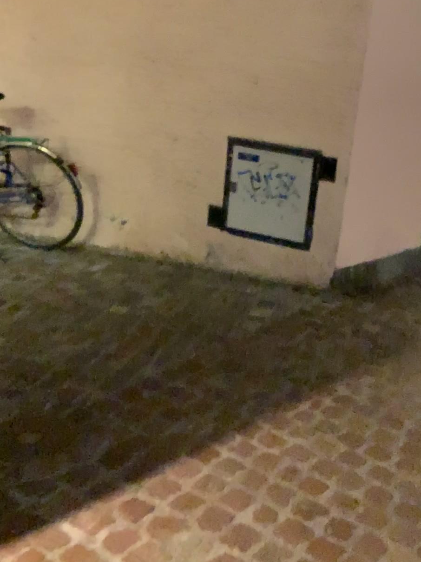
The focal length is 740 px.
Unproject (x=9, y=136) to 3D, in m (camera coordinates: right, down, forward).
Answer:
(-1.21, -0.87, 4.50)

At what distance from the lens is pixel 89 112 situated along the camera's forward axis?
4.33m

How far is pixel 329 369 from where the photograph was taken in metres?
3.11

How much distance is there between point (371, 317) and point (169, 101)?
161cm

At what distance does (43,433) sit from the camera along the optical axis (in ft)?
8.22

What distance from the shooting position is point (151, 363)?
10.1 feet

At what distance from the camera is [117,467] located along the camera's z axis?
7.65ft

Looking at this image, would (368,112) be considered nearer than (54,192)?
Yes

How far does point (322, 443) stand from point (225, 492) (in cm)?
46

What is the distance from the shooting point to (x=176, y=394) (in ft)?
9.24

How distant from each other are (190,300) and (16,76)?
1.83 metres

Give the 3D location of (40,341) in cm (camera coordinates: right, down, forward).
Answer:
(-73, 26, 324)

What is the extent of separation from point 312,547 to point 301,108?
93.2 inches

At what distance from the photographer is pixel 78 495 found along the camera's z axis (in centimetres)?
218

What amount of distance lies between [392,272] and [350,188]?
2.33 ft

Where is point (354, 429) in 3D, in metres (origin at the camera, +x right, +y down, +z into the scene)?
(0.51, 0.53, 2.66)

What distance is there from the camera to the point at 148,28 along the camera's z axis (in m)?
4.01

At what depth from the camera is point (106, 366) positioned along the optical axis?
9.90 ft

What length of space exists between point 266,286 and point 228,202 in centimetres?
51
